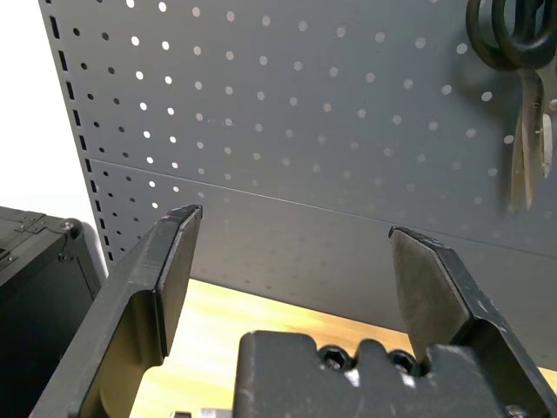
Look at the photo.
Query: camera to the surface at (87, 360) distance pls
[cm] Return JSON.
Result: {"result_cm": 6.4}
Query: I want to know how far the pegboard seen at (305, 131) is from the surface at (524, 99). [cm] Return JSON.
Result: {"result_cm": 13.1}
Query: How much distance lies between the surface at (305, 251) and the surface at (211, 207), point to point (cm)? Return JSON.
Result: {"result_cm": 9.2}
